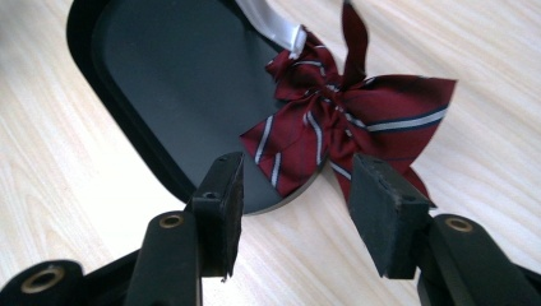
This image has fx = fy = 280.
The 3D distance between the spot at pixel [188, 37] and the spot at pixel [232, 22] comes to 4.6 centimetres.
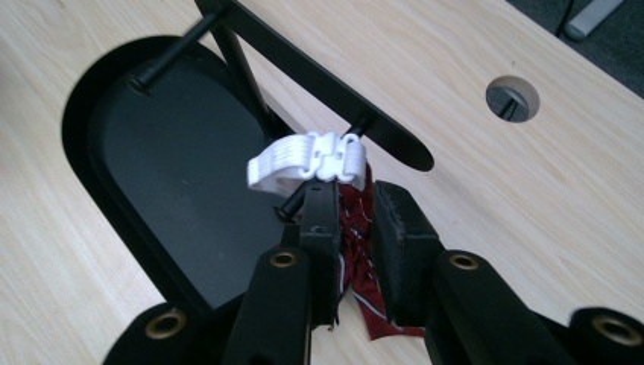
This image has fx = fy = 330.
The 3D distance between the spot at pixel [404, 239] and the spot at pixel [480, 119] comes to 26.8 centimetres.
